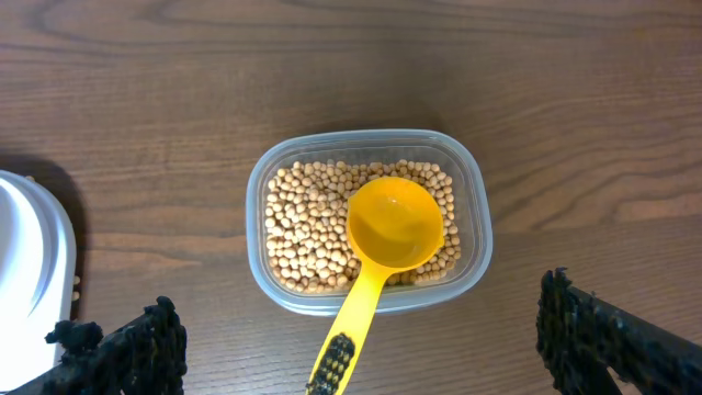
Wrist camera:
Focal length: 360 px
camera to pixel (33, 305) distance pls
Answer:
Approx. 9.8 inches
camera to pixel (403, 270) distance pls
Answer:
Approx. 8.8 inches
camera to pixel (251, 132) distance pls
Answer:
Approx. 12.7 inches
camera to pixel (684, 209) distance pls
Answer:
Approx. 13.2 inches
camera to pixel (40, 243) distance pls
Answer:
Approx. 10.0 inches
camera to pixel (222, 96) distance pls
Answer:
Approx. 13.0 inches
